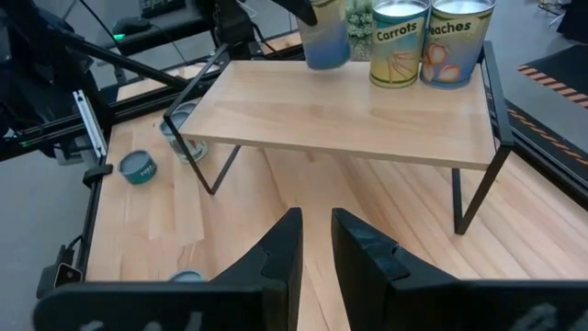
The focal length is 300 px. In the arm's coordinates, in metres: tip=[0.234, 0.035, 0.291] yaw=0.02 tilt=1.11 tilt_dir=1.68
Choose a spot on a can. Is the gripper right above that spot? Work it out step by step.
Can: pixel (460, 17)
Where the gripper would land: below the image
Error right in the image: about 0.167 m
Error up in the image: about 0.281 m
Image right, in the arm's axes = (cos(yaw), sin(yaw)) = (cos(0.02), sin(0.02)) = (1.000, 0.020)
Image up, in the arm's axes = (-sin(yaw), cos(yaw)) = (-0.020, 1.000)
Move = error right * image right + error up * image up = 0.167 * (1.000, 0.020) + 0.281 * (-0.020, 1.000) = (0.161, 0.284) m
New position = tip + move = (0.234, 0.035) + (0.161, 0.284) = (0.395, 0.319) m
Distance to move = sqrt(0.161^2 + 0.284^2) = 0.326 m
Lined up (within 0.02 m)? 0.326 >= 0.02, so no
